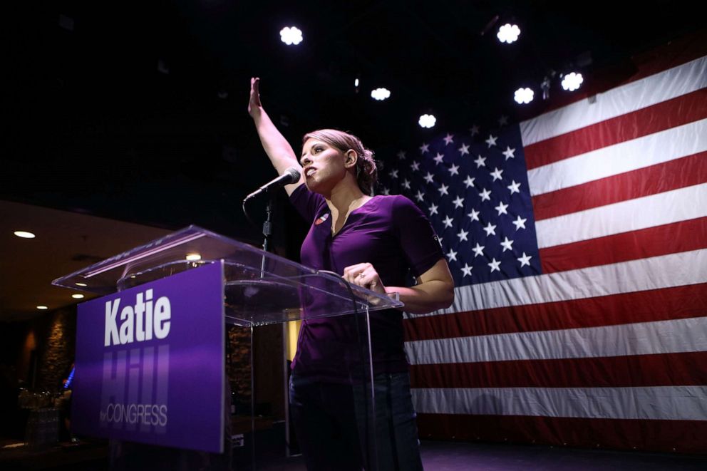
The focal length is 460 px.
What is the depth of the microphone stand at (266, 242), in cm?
135.5
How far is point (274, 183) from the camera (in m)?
1.449
